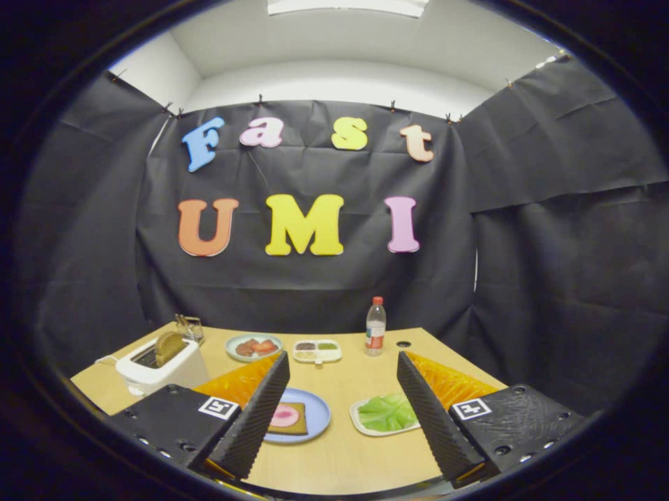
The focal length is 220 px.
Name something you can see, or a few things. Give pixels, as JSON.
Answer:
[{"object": "toaster", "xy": [164, 371]}]

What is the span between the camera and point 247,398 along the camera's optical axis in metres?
0.077

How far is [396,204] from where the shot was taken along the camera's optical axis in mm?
1050

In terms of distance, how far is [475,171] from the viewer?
95.8cm

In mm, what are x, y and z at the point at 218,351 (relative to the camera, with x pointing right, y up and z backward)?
(-410, -391, -623)

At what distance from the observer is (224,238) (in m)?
0.964

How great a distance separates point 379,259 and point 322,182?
0.501m

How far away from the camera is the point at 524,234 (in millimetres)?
689

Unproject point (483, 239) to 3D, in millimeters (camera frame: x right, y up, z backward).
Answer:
(736, 71, -941)

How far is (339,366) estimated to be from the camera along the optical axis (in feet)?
1.969

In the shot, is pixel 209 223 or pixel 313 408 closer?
pixel 313 408

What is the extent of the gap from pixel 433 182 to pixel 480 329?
0.897 metres

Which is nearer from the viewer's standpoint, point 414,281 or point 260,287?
point 260,287

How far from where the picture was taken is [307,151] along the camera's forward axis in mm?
1029

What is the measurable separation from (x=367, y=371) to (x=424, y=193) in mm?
949

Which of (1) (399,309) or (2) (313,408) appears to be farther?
(1) (399,309)

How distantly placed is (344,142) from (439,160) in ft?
1.715

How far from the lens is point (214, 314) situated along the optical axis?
91.2cm
